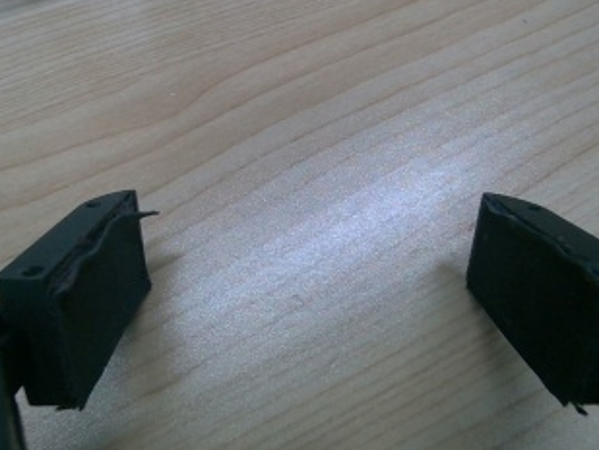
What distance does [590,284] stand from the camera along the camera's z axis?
6.4 cm

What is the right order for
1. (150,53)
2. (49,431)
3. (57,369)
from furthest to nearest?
(150,53), (49,431), (57,369)

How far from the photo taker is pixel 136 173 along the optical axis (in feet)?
0.37

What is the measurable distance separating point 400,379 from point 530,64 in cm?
11.0

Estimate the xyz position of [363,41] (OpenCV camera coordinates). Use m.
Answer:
(0.021, -0.060, 0.139)

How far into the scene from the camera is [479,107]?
13.0cm

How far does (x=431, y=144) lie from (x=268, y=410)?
3.32 inches

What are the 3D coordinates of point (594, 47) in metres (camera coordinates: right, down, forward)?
(0.098, -0.059, 0.143)

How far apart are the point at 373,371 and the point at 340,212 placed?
0.133ft

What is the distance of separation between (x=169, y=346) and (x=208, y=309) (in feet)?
0.04

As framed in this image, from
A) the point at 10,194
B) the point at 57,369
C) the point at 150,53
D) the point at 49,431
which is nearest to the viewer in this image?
the point at 57,369

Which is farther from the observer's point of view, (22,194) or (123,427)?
(22,194)

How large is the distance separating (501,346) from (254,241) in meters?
0.06

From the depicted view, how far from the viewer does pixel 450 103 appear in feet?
0.43

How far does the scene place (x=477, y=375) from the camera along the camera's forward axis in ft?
0.32

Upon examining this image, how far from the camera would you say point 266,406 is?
9.2cm

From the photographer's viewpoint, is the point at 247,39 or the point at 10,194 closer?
the point at 10,194

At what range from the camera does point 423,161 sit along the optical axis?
0.397 ft

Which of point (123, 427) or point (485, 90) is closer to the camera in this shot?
point (123, 427)

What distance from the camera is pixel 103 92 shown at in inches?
4.92

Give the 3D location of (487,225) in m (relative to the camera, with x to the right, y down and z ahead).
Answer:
(0.038, 0.000, 0.086)

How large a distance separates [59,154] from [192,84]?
0.04 meters

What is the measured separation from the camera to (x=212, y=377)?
0.309 feet
